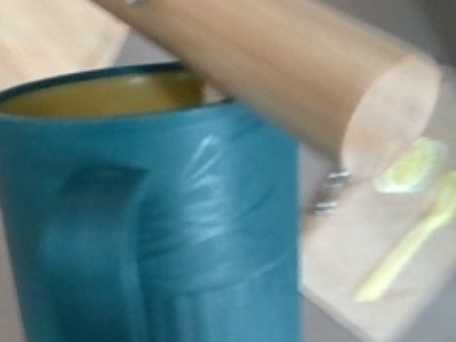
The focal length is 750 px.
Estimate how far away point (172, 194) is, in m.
0.158
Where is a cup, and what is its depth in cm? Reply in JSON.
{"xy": [149, 194], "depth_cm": 15.8}
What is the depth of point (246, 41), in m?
0.138
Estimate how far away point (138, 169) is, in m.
0.155
